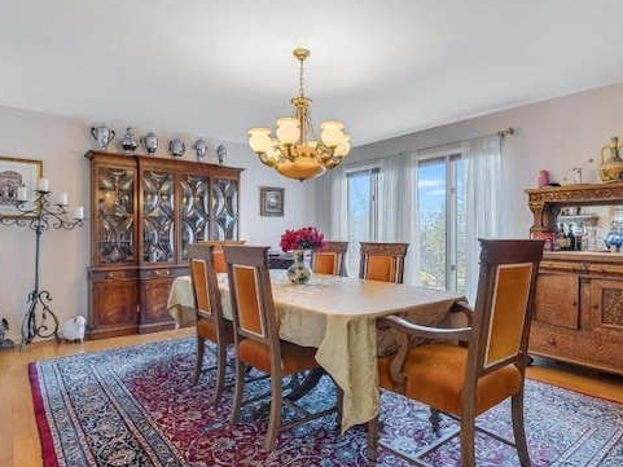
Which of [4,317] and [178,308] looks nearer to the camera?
[178,308]

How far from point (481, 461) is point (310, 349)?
102cm

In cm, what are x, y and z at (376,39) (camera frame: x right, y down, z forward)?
(43, -130, 271)

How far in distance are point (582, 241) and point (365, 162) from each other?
2831 millimetres

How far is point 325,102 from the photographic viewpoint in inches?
159

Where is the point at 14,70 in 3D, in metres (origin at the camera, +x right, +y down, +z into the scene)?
(-2.36, -1.30, 3.31)

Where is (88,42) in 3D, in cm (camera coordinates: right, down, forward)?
(-151, -130, 280)

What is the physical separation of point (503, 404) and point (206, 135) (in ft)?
14.7

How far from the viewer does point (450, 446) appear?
2.11m

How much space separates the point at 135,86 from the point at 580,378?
175 inches

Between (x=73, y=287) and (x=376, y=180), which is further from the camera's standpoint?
(x=376, y=180)

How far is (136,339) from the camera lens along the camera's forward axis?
4359mm

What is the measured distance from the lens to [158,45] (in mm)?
2838

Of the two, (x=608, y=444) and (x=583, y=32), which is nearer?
(x=608, y=444)

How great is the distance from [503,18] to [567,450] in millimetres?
2460

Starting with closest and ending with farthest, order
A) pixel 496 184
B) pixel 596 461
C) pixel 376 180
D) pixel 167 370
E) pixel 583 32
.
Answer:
1. pixel 596 461
2. pixel 583 32
3. pixel 167 370
4. pixel 496 184
5. pixel 376 180

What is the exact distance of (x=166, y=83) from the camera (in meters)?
3.56

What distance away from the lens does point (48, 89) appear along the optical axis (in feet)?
12.2

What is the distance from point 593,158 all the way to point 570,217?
0.54 metres

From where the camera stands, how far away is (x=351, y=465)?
1946 mm

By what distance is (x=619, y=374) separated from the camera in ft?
9.69

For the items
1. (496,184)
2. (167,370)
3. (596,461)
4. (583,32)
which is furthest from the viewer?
(496,184)

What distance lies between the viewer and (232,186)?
5391 millimetres
